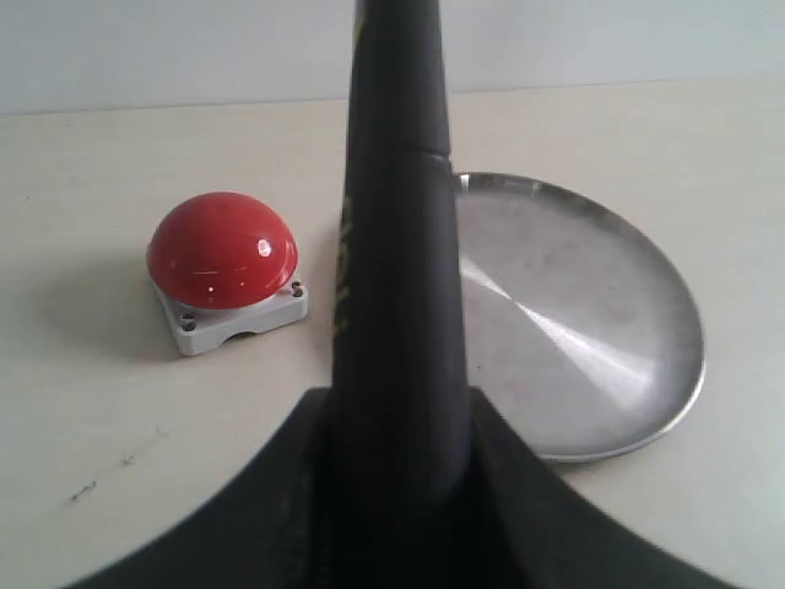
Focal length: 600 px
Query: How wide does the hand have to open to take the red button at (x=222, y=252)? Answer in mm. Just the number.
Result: 92
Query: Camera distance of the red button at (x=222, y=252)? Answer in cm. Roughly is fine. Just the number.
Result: 37
